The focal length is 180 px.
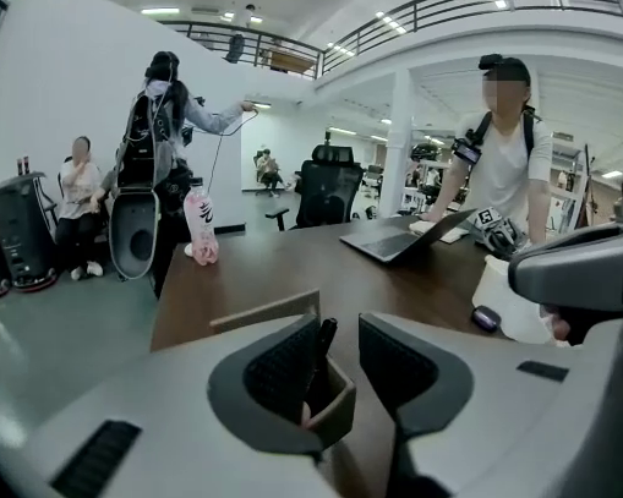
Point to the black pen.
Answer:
[322, 345]

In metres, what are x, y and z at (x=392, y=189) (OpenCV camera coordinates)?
(1.067, -0.792, 2.214)

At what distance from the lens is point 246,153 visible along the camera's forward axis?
3.98 meters

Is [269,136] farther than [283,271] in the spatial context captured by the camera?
Yes

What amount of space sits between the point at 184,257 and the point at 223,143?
202.7 centimetres

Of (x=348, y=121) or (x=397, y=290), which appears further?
(x=348, y=121)

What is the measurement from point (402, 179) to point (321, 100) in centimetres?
270.1

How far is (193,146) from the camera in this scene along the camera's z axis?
1753 millimetres

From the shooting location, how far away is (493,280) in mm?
271

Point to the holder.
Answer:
(337, 399)

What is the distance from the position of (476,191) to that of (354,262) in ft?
2.55

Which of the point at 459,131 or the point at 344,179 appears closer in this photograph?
the point at 459,131

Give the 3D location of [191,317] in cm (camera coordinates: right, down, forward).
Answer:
(-21.7, 12.6, 30.8)

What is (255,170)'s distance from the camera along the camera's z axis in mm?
4249

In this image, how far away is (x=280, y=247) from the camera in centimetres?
57.1

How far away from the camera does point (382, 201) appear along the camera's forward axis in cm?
240.3

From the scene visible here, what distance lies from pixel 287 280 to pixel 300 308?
0.903ft

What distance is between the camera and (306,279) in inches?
16.98

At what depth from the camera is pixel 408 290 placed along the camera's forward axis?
39.1cm
